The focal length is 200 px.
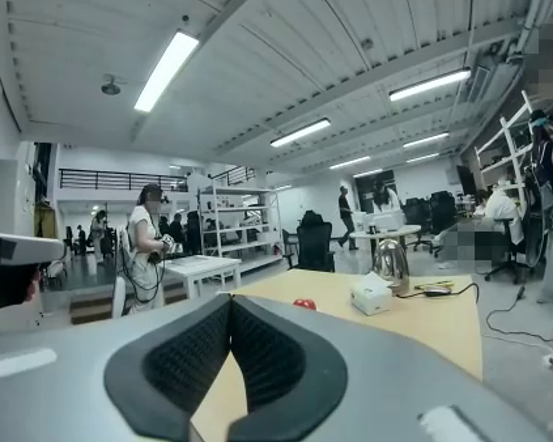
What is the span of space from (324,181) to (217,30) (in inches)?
194.69

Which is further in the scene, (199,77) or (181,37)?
(199,77)

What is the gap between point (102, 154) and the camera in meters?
5.001

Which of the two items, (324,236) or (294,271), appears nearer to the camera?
(294,271)

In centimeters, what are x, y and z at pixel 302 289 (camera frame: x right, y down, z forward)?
(13.3, 33.4, 96.9)

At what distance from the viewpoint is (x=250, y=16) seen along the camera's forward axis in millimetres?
1223

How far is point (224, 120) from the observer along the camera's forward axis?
9.899 ft

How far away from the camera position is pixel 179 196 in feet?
20.309

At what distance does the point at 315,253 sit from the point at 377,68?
103.03 inches

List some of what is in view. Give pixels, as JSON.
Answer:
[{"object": "apple", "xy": [303, 301]}]

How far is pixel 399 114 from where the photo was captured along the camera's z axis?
12.001 feet

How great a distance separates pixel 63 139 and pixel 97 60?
1.765m

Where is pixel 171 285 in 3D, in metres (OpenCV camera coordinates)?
(-1.711, 1.137, 2.969)

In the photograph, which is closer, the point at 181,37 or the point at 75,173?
the point at 181,37

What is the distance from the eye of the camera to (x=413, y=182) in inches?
193.19

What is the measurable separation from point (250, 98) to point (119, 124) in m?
2.150

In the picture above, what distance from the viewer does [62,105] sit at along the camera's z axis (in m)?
1.350

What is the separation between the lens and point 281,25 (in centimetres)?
139.1
